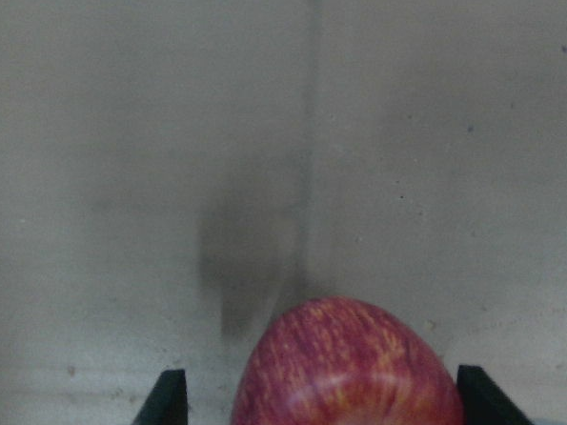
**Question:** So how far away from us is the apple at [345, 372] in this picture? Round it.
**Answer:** about 11 centimeters

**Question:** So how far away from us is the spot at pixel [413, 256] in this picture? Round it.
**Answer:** about 17 centimeters

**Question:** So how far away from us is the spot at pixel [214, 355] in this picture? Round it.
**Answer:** about 17 centimeters

